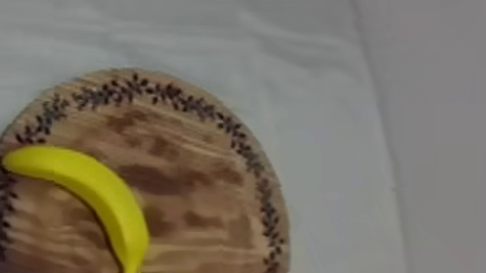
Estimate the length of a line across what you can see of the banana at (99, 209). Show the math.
Real size ≈ 12.4 cm
Edge pixels: (37, 146), (145, 256)
Size in the image = √((145 − 37)² + (256 − 146)²) = 154 px
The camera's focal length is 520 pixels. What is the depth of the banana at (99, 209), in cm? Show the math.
Distance = focal length × real size / size in the image = 520 × 12.4 / 154 = 41.9 cm
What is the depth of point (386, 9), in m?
0.628
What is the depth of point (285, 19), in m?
0.583
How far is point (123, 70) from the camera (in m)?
0.453
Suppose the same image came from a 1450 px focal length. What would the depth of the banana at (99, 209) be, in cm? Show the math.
Distance = focal length × real size / size in the image = 1450 × 12.4 / 154 = 116.8 cm
